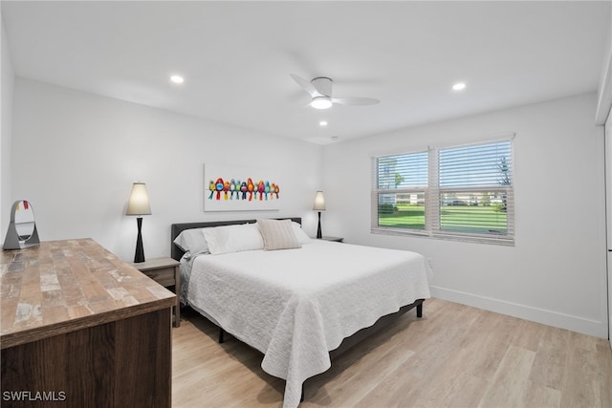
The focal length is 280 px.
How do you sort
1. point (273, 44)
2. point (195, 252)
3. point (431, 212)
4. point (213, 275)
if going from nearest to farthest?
1. point (273, 44)
2. point (213, 275)
3. point (195, 252)
4. point (431, 212)

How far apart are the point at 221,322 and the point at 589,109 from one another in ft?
13.4

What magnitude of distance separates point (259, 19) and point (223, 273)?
6.44 feet

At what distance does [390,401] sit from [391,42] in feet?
7.96

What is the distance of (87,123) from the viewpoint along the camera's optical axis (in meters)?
2.88

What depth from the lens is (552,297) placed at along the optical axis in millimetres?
3051

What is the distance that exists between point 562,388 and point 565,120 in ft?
8.31

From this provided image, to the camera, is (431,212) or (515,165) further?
(431,212)

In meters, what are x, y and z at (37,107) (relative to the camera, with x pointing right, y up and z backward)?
(-2.47, 0.89, -2.62)

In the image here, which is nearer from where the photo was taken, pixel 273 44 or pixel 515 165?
pixel 273 44

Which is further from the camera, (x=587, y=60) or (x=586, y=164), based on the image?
(x=586, y=164)

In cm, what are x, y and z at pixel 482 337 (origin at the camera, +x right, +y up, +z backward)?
(171, -129, -275)

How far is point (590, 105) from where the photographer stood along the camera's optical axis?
9.27 feet

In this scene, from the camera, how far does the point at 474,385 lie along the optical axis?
6.67 ft

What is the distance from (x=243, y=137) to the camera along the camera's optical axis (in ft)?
13.6

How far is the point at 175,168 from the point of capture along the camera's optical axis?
3488 millimetres

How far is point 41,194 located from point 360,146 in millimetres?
4086

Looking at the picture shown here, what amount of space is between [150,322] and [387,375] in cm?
191

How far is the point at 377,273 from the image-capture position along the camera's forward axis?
246 cm

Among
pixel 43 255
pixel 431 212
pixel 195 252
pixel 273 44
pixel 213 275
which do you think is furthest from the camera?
pixel 431 212

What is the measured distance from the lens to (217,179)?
383 centimetres

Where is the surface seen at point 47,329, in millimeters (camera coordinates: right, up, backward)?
(-644, -312, -708)

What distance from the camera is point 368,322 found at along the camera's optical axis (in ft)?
7.55
